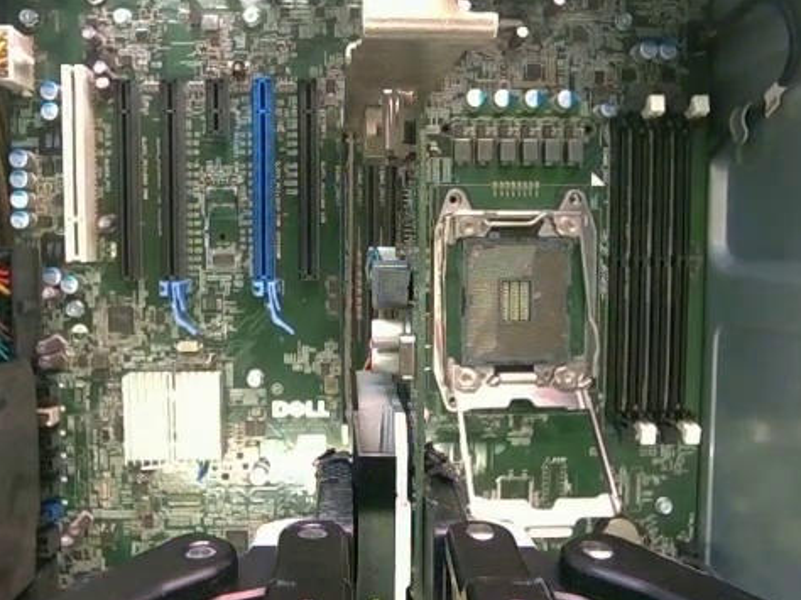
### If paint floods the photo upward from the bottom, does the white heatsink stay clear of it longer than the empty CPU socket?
no

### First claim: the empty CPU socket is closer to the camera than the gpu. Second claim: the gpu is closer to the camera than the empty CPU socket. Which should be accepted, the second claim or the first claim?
the second claim

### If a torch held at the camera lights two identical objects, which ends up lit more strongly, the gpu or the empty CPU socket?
the gpu

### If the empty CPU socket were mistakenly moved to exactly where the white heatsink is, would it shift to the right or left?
left

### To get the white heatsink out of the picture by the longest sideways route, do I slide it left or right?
right

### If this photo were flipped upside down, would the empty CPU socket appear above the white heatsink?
no

